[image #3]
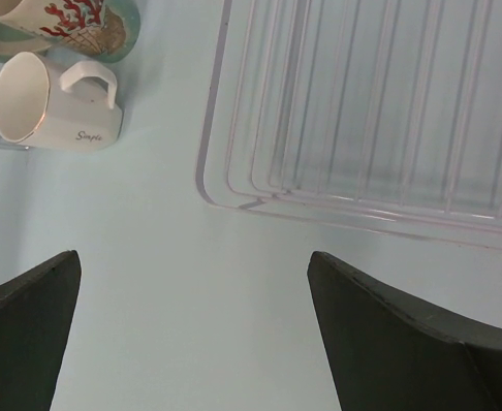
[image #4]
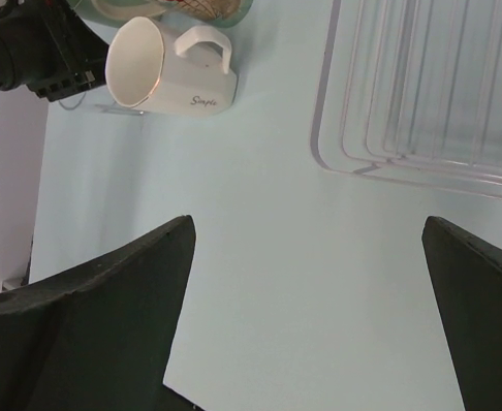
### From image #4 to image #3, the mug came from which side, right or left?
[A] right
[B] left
A

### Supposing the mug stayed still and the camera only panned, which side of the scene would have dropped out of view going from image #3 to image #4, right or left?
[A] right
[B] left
A

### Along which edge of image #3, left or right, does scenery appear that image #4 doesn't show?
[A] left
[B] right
B

